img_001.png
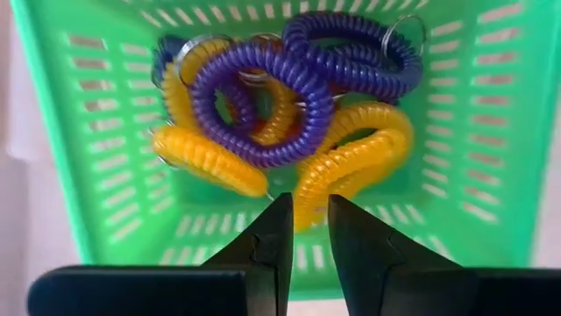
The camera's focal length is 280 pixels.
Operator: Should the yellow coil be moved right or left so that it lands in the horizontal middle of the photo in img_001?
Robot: right
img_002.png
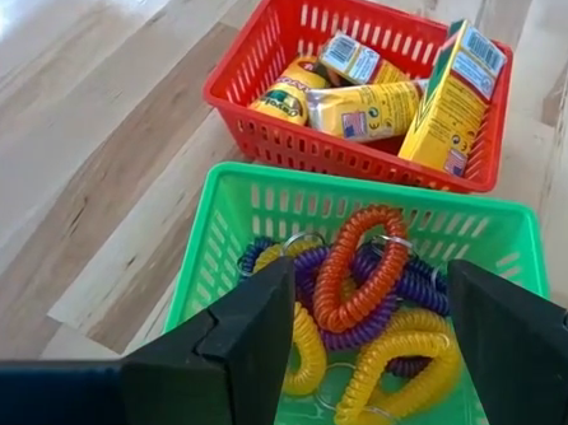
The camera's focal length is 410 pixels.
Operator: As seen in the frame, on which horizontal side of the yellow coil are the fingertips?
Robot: left
